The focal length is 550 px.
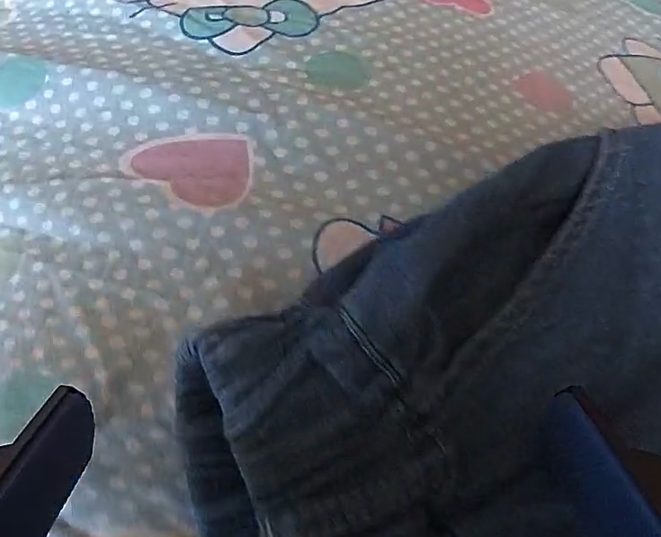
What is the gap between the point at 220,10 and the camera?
0.189 m

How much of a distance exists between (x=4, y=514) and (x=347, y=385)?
68 mm

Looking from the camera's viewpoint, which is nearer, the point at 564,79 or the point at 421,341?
the point at 421,341

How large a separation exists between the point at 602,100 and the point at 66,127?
195 mm

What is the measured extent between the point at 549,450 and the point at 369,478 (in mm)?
38

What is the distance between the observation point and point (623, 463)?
79 mm

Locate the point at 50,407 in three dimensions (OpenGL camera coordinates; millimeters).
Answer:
(-53, -27, -93)

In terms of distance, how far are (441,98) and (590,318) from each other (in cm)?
9.2

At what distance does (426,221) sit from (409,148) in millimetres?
50

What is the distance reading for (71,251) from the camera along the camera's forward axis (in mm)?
140

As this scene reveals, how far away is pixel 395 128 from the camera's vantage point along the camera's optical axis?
0.559 ft

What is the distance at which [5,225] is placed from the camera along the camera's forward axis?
14.0 cm

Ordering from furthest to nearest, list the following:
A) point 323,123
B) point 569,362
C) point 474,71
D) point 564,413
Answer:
point 474,71 → point 323,123 → point 569,362 → point 564,413

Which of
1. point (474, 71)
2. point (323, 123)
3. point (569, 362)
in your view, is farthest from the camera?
point (474, 71)

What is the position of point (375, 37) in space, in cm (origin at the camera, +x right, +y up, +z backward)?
(1.7, 8.5, -19.1)

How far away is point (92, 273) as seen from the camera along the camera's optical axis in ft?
0.451

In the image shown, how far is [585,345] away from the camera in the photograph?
0.126 meters

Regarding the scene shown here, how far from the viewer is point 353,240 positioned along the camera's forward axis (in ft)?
0.496

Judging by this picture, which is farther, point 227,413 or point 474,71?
point 474,71

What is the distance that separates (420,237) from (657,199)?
8.7 cm

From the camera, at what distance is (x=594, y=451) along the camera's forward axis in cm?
8.7

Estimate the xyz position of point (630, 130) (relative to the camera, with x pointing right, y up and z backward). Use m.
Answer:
(0.098, 0.044, -0.157)

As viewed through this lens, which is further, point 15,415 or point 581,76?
point 581,76
